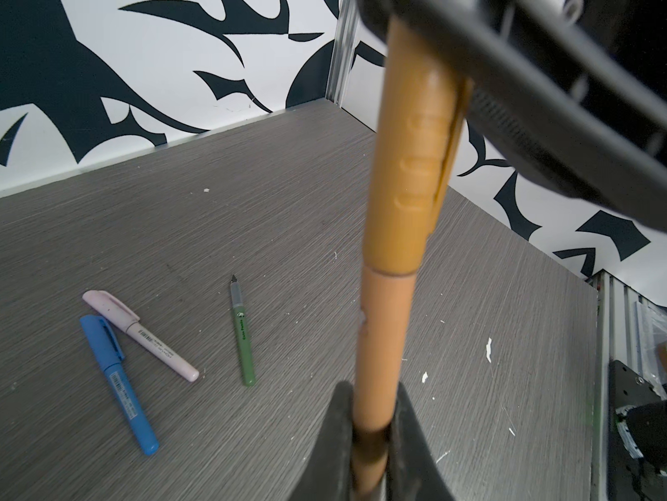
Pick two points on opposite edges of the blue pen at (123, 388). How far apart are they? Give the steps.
True span ≈ 14.0 cm
Edges: (91, 315), (152, 453)
Span in pixels = √((152 - 91)² + (453 - 315)²) = 151 px
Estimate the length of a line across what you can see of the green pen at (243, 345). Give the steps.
True span ≈ 12.5 cm
Edges: (232, 275), (250, 386)
Span in pixels = √((250 - 232)² + (386 - 275)²) = 112 px
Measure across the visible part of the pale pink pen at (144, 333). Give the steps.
True span ≈ 14.3 cm
Edges: (88, 290), (198, 375)
Span in pixels = √((198 - 88)² + (375 - 290)²) = 139 px
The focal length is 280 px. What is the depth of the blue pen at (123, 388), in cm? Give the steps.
Depth = focal length · true span / span in pixels = 280 · 14.0 / 151 = 26.0 cm
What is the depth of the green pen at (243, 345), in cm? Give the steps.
Depth = focal length · true span / span in pixels = 280 · 12.5 / 112 = 31.2 cm
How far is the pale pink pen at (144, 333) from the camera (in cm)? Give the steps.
Depth = focal length · true span / span in pixels = 280 · 14.3 / 139 = 28.8 cm
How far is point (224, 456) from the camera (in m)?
0.245
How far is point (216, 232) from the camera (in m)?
0.384
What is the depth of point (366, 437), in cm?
7.4
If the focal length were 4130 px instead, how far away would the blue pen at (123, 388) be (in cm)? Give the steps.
Depth = focal length · true span / span in pixels = 4130 · 14.0 / 151 = 382.9 cm
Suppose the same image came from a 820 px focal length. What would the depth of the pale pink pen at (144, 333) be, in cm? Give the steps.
Depth = focal length · true span / span in pixels = 820 · 14.3 / 139 = 84.4 cm
